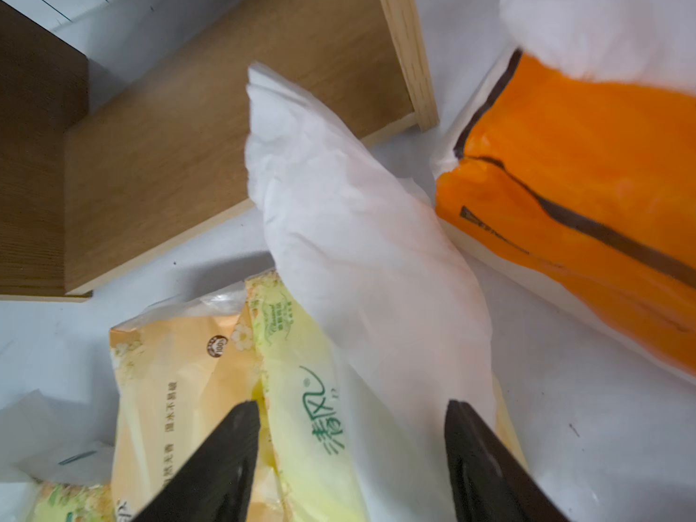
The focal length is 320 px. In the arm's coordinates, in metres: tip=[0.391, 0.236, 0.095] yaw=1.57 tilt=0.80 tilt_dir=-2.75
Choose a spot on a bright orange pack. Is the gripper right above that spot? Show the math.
Bright orange pack: at (638, 191)
Where the gripper would land: (410, 383)
Error right in the image ≈ 0.076 m
Error up in the image ≈ 0.055 m
Image right, in the arm's axes = (cos(yaw), sin(yaw)) = (cos(1.57), sin(1.57)) = (0.001, 1.000)
Image up, in the arm's axes = (-sin(yaw), cos(yaw)) = (-1.000, 0.001)
Move = error right * image right + error up * image up = 0.076 * (0.001, 1.000) + 0.055 * (-1.000, 0.001) = (-0.055, 0.076) m
Target = tip + move = (0.391, 0.236) + (-0.055, 0.076) = (0.336, 0.312) m
Length of the move = sqrt((-0.055)^2 + 0.076^2) = 0.094 m
Lined up (within 0.02 m)? 0.094 >= 0.02, so no
